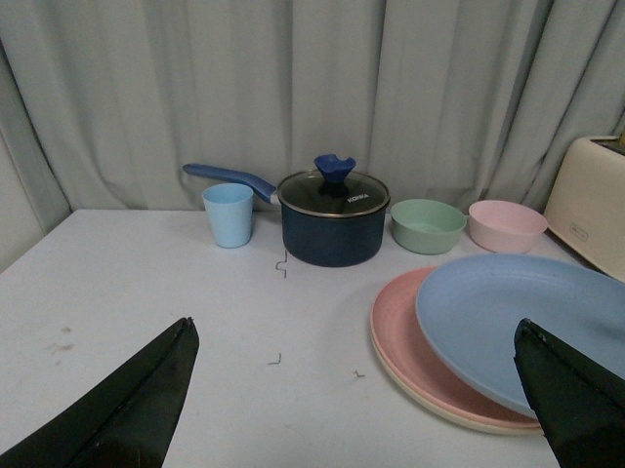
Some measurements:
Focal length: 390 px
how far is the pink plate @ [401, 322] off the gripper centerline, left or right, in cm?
9 to the right
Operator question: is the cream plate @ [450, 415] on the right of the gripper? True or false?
true
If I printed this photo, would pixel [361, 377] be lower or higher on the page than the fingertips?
lower
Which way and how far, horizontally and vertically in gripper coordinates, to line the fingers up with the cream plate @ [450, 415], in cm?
11 to the right, then 24 down
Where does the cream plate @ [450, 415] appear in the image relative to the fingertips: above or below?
below
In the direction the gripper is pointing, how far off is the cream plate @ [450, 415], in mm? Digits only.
143
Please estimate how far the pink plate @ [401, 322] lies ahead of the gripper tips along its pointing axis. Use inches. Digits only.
10
